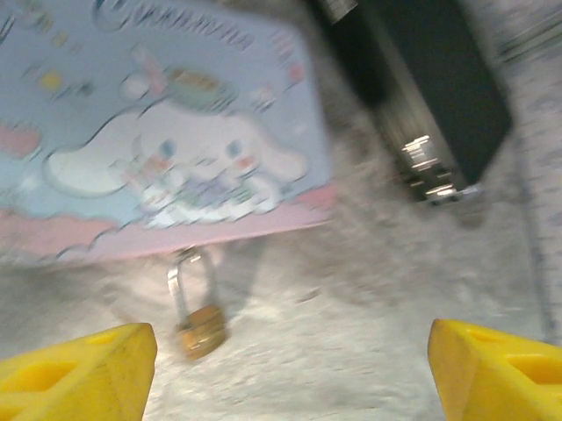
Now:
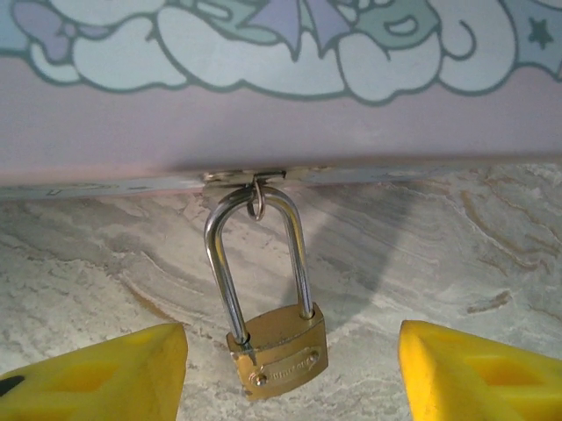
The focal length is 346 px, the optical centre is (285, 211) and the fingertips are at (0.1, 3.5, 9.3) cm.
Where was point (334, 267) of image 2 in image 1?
[228, 285]
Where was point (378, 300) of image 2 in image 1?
[252, 301]
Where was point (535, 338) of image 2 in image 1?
[336, 311]
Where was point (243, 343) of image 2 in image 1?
[187, 326]
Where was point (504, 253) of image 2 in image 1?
[314, 268]
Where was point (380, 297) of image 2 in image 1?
[253, 299]
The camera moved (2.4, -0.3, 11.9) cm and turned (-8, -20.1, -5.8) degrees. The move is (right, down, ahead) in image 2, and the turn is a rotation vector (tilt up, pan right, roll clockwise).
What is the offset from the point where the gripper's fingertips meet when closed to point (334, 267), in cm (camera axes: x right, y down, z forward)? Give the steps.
Match in image 1: (228, 285)
Lens distortion: small
Corrected for the turn = (228, 285) rotated by (8, 20.1, 5.8) degrees = (346, 235)
Parallax in y = 235 - 267 = -32 px
Pixels from centre = 235 - 211 = 24 px
Depth = (focal length · move down - pixels from centre · move ahead) / parallax = (346 · (-0.3) - 24 · 11.9) / (-32) = (-103.8 - 285.6) / (-32) = -389.4 / (-32) = 12.2 cm
Right of the camera = (x - centre x) · depth / focal length = (334 - 285) · 12.2 / 346 = 1.7 cm
Down from the camera = (y - centre y) · depth / focal length = (267 - 211) · 12.2 / 346 = 2.0 cm
Offset = (right, down, depth) - fingertips = (1.7, 2.0, 12.2) - (0.1, 3.5, 9.3) = (1.6, -1.5, 2.9) cm
Between the fingers? no
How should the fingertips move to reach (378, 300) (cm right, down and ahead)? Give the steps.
Match in image 1: (252, 301)
Lens distortion: small
Corrected for the turn = (252, 301) rotated by (8, 20.1, 5.8) degrees = (368, 255)
Parallax in y = 255 - 300 = -45 px
Pixels from centre = 255 - 211 = 44 px
Depth = (focal length · move down - pixels from centre · move ahead) / parallax = (346 · (-0.3) - 44 · 11.9) / (-45) = (-103.8 - 523.6) / (-45) = -627.4 / (-45) = 13.9 cm
Right of the camera = (x - centre x) · depth / focal length = (378 - 285) · 13.9 / 346 = 3.7 cm
Down from the camera = (y - centre y) · depth / focal length = (300 - 211) · 13.9 / 346 = 3.6 cm
Offset = (right, down, depth) - fingertips = (3.7, 3.6, 13.9) - (0.1, 3.5, 9.3) = (3.6, 0.1, 4.6) cm
Between the fingers? no
